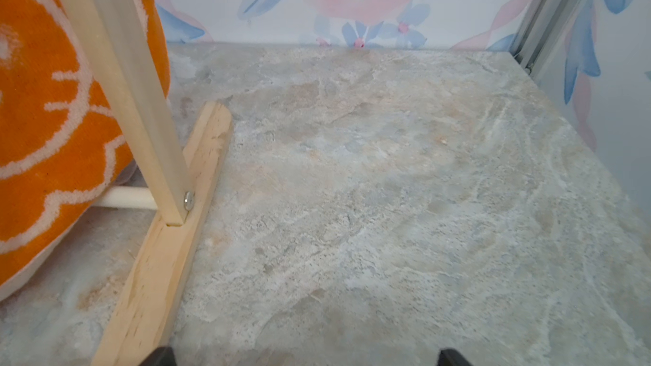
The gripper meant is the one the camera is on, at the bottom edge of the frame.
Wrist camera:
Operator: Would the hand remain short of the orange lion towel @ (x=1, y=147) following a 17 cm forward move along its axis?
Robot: no
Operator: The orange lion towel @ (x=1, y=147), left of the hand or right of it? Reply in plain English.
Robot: The orange lion towel @ (x=1, y=147) lies to the gripper's left.
